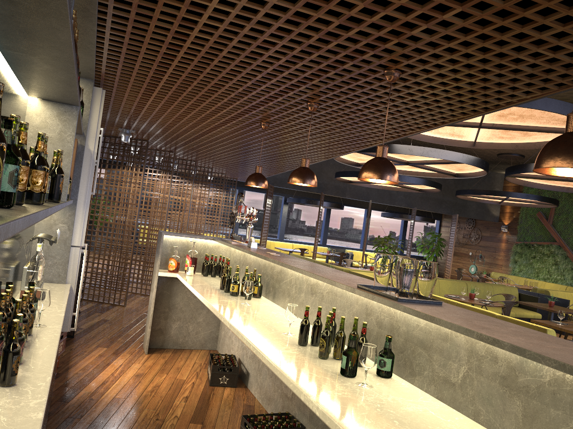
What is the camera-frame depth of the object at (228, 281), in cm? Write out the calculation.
Opposite edges: (230, 267), (226, 292)
Actual span across the view ≈ 25.5 cm
Span in pixels = √((230 - 226)² + (292 - 267)²) = 25 px
Focal length ≈ 500 px
Distance from the camera = focal length · actual span / span in pixels = 500 · 25.5 / 25 = 510.0 cm
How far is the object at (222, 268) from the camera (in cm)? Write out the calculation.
Opposite edges: (224, 256), (220, 278)
Actual span across the view ≈ 26.2 cm
Span in pixels = √((224 - 220)² + (278 - 256)²) = 22 px
Distance from the camera = focal length · actual span / span in pixels = 500 · 26.2 / 22 = 595.5 cm
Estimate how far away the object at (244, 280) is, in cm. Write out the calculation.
Opposite edges: (248, 268), (240, 291)
Actual span across the view ≈ 23.7 cm
Span in pixels = √((248 - 240)² + (291 - 268)²) = 24 px
Distance from the camera = focal length · actual span / span in pixels = 500 · 23.7 / 24 = 493.8 cm
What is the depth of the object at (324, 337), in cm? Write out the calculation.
Opposite edges: (327, 315), (323, 359)
Actual span across the view ≈ 26.1 cm
Span in pixels = √((327 - 323)² + (359 - 315)²) = 44 px
Distance from the camera = focal length · actual span / span in pixels = 500 · 26.1 / 44 = 296.6 cm
